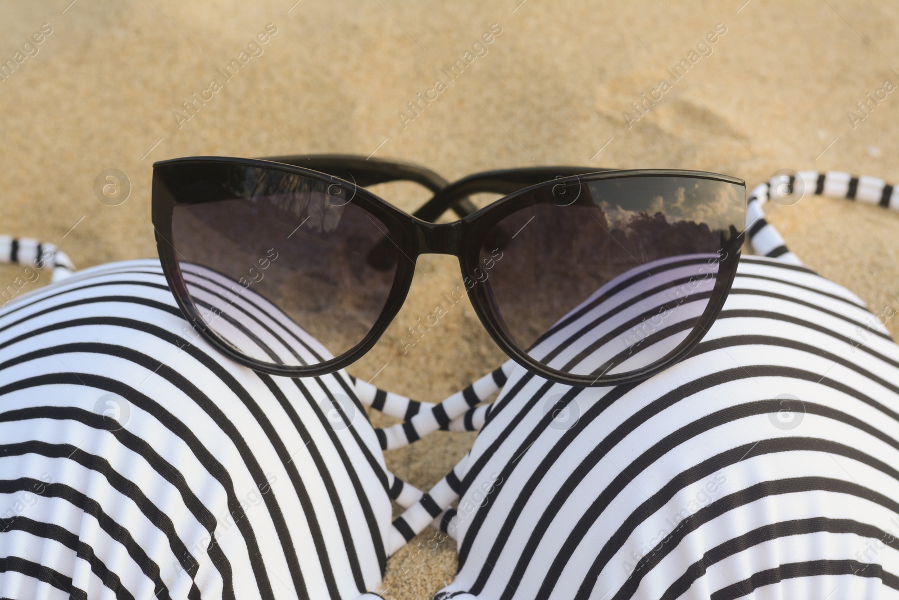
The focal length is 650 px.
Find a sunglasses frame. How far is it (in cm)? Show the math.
Position in the image: (435, 240)
Edges: (157, 226), (732, 267)
Size in pixels = √((732 - 157)² + (267 - 226)²) = 576 px
Real size ≈ 14.3 cm
Distance from the camera = focal length × real size / size in pixels = 650 × 14.3 / 576 = 16.1 cm
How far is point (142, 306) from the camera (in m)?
0.163
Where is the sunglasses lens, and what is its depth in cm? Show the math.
Position in the image: (611, 270)
Edges: (494, 310), (743, 221)
Size in pixels = √((743 - 494)² + (310 - 221)²) = 264 px
Real size ≈ 6.4 cm
Distance from the camera = focal length × real size / size in pixels = 650 × 6.4 / 264 = 15.8 cm
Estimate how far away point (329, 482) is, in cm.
16.3
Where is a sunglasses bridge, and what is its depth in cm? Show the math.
Position in the image: (439, 237)
Edges: (413, 234), (461, 240)
Size in pixels = √((461 - 413)² + (240 - 234)²) = 48 px
Real size ≈ 1.2 cm
Distance from the camera = focal length × real size / size in pixels = 650 × 1.2 / 48 = 16.2 cm
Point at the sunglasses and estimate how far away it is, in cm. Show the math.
Position in the image: (512, 258)
Edges: (157, 244), (732, 271)
Size in pixels = √((732 - 157)² + (271 - 244)²) = 576 px
Real size ≈ 14.3 cm
Distance from the camera = focal length × real size / size in pixels = 650 × 14.3 / 576 = 16.1 cm
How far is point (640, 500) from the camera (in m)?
0.140
